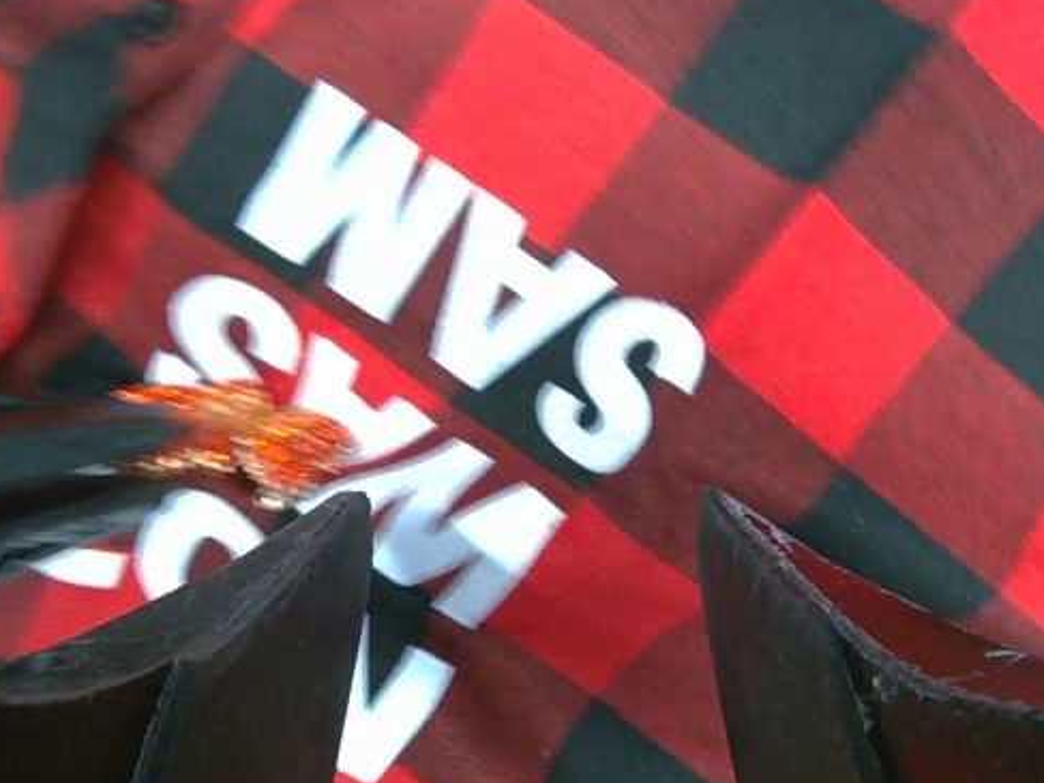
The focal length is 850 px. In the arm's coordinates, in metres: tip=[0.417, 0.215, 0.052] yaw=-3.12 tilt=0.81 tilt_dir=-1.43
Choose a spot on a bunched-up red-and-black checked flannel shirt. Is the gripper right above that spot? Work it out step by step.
Bunched-up red-and-black checked flannel shirt: at (629, 196)
Going straight down, the gripper lands at: (552, 479)
Gap right in the picture ≈ 0.016 m
Gap up in the picture ≈ 0.060 m
Picture right, in the arm's axes = (cos(yaw), sin(yaw)) = (cos(-3.12), sin(-3.12)) = (-1.000, -0.022)
Picture up, in the arm's axes = (-sin(yaw), cos(yaw)) = (0.022, -1.000)
Move = gap right × picture right + gap up × picture up = 0.016 × (-1.000, -0.022) + 0.060 × (0.022, -1.000) = (-0.015, -0.060) m
New position = tip + move = (0.417, 0.215) + (-0.015, -0.060) = (0.402, 0.155) m
Distance to move = √((-0.015)² + (-0.060)²) = 0.062 m
Lined up (within 0.02 m)? 0.062 ≥ 0.02, so no
